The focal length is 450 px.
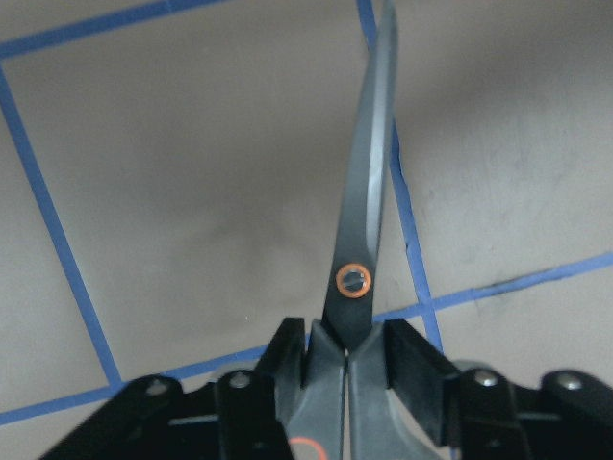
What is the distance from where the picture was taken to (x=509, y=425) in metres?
0.087

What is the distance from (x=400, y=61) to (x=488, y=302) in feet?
0.614

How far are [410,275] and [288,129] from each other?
137mm

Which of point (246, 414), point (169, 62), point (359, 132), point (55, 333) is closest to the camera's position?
point (246, 414)

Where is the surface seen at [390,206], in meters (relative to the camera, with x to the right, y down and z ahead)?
(0.059, -0.017, 0.318)

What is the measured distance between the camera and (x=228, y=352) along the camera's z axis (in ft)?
1.096

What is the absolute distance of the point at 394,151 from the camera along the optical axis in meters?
0.310

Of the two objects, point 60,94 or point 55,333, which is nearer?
point 60,94

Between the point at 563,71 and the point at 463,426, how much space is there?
0.989 ft

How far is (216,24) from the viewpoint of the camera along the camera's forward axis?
28.7 cm

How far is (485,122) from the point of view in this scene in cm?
31.0

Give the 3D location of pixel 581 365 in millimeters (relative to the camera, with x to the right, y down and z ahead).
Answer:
(219, 108, 353)

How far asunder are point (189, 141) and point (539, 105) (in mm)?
242

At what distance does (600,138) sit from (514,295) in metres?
0.129

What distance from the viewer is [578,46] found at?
0.303 meters

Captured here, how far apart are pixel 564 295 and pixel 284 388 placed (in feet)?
0.991

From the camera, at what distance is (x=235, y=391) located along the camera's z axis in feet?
0.324

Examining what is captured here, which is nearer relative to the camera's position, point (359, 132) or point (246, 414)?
point (246, 414)

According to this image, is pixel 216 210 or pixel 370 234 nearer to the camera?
pixel 370 234

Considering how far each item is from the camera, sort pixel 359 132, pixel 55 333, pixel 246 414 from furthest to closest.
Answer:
pixel 55 333 → pixel 359 132 → pixel 246 414

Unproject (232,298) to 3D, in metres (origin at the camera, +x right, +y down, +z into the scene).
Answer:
(-0.053, 0.050, 0.326)

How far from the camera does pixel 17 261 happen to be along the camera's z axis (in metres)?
0.312

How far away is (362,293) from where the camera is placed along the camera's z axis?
0.144 meters
